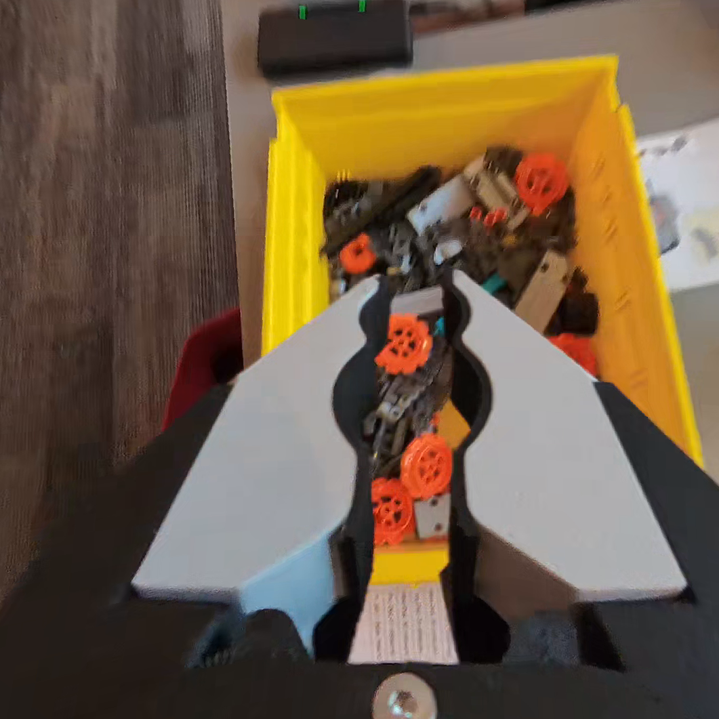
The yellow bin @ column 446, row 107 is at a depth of 13.5 inches.
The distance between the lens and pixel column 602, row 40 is 16.4 inches.
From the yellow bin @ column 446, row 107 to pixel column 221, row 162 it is 42.9 inches.
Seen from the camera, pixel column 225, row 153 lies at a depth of 52.2 inches.
